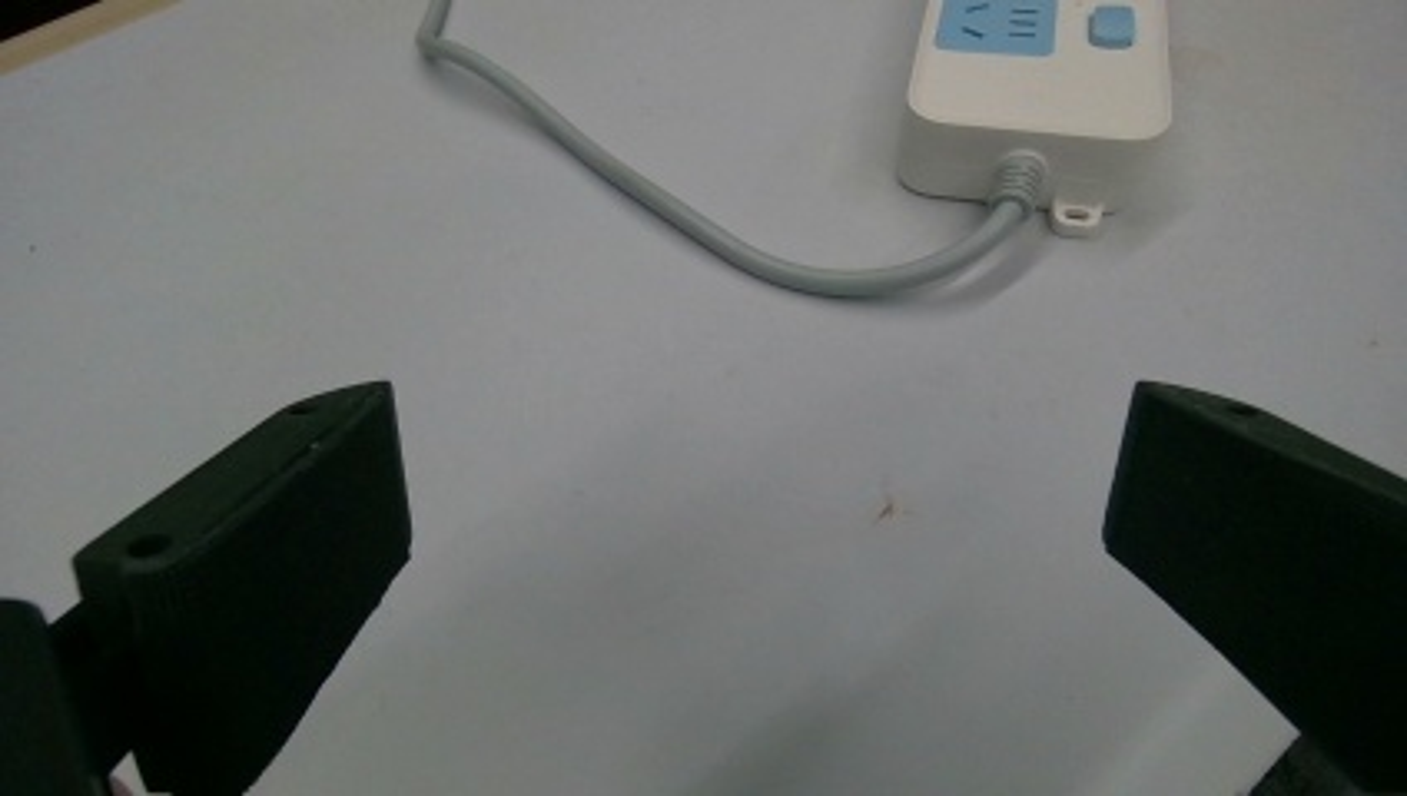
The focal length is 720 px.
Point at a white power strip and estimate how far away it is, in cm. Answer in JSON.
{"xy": [1043, 81], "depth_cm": 20.7}
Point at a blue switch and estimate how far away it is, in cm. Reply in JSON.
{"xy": [1116, 41], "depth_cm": 21.1}
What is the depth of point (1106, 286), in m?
0.200
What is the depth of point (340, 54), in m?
0.315
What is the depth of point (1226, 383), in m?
0.179
